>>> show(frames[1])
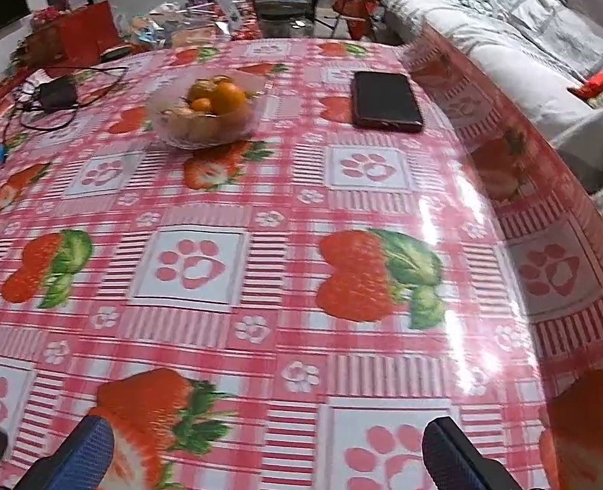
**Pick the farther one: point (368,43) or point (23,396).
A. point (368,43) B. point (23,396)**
A

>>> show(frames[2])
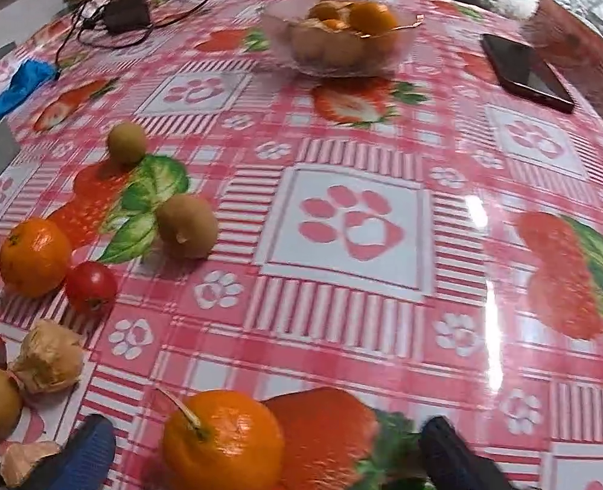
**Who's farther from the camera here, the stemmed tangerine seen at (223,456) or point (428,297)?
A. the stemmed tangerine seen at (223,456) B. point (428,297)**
B

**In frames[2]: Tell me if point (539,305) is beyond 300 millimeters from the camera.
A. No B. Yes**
A

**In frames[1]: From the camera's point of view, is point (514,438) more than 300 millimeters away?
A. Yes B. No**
B

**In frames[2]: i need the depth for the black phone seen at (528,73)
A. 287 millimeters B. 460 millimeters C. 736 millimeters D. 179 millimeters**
A

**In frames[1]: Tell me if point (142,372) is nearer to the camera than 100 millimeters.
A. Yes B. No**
B

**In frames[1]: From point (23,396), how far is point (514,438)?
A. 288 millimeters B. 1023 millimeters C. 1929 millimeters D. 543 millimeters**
A

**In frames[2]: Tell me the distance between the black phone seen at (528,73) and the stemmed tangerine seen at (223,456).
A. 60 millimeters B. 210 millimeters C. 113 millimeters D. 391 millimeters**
D

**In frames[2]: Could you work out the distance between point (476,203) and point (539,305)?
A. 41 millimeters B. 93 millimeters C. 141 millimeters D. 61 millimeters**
D

